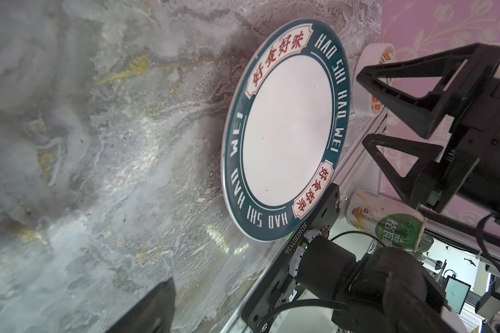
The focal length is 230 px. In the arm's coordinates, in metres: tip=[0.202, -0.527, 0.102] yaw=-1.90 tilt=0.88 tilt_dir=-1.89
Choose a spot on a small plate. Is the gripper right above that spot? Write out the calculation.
Small plate: pixel (287, 115)
Spot straight below the gripper: (168, 205)
Gap right in the picture ≈ 0.112 m
Gap up in the picture ≈ 0.030 m
Picture right, in the arm's axes = (cos(yaw), sin(yaw)) = (cos(-1.90), sin(-1.90)) = (-0.323, -0.946)
Picture up, in the arm's axes = (-sin(yaw), cos(yaw)) = (0.946, -0.323)
Move = gap right × picture right + gap up × picture up = 0.112 × (-0.323, -0.946) + 0.030 × (0.946, -0.323) = (-0.008, -0.116) m
Goal = tip + move = (0.202, -0.527) + (-0.008, -0.116) = (0.194, -0.643) m
Distance to move = √((-0.008)² + (-0.116)²) = 0.116 m
Lined up (within 0.02 m)? 0.116 ≥ 0.02, so no
